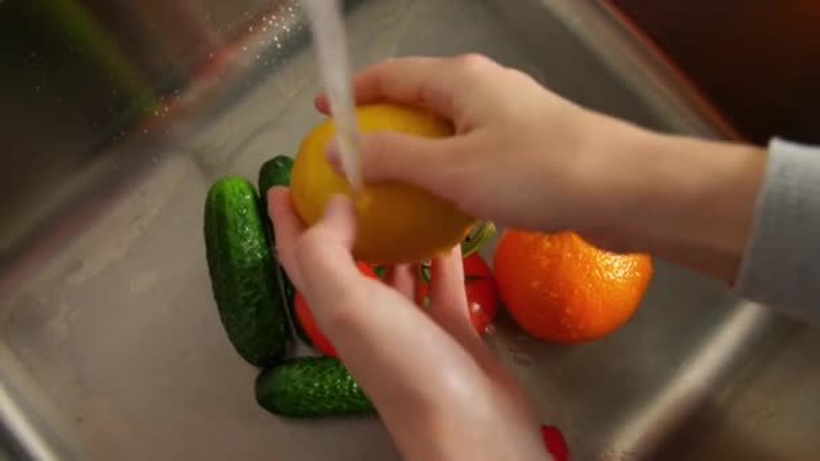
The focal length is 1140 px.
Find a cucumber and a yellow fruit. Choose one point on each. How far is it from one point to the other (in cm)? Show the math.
Cucumber: pixel (244, 271), depth ≈ 67.3 cm
Yellow fruit: pixel (381, 202), depth ≈ 49.1 cm
Offset in the image plane ≈ 9.3 cm
Depth offset = 67.3 - 49.1 = 18.2 cm
Straight-line distance = √(offset in the image plane² + depth offset²) = √(9.3² + 18.2²) = 20.4 cm
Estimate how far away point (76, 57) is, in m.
0.709
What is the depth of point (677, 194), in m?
0.445
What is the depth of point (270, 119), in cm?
79.3
